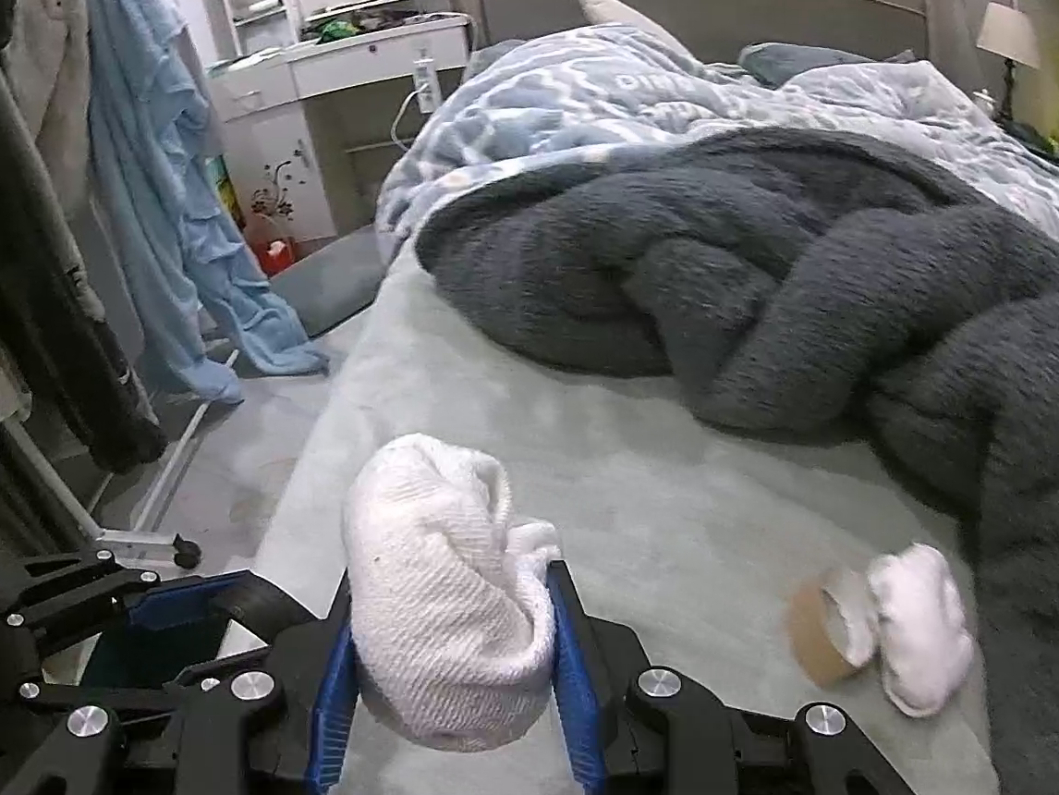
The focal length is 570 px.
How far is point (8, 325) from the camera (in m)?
0.520
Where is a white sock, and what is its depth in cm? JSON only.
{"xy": [454, 613], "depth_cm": 9.0}
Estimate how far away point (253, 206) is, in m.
1.565
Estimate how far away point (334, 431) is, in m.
0.404
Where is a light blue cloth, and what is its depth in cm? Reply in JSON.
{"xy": [181, 246], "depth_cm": 104.5}
